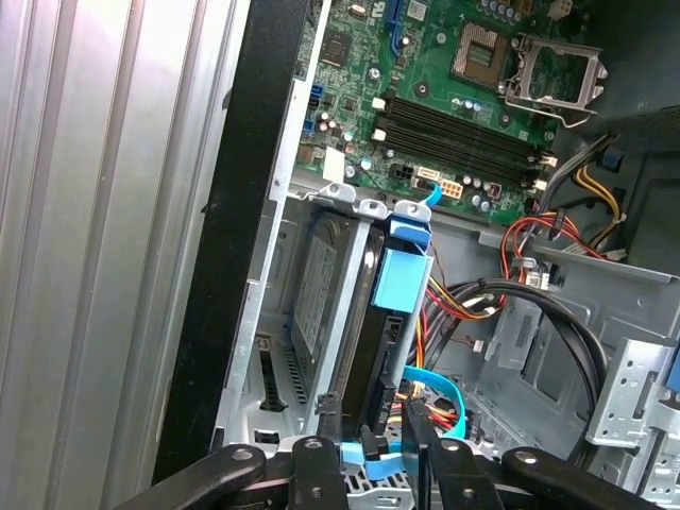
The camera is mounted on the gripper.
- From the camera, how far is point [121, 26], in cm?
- 28.2 centimeters
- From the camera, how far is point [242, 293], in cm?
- 15.6 centimeters
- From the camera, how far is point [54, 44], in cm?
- 27.4 centimeters
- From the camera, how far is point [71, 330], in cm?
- 30.9 centimeters
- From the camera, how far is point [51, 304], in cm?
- 30.3 centimeters
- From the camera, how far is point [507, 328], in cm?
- 32.5 centimeters
